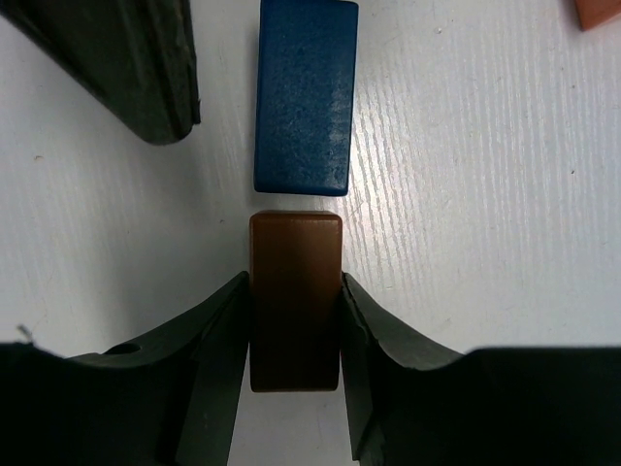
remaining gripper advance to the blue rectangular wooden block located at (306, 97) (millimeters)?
26 mm

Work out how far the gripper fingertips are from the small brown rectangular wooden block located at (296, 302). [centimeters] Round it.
3 cm

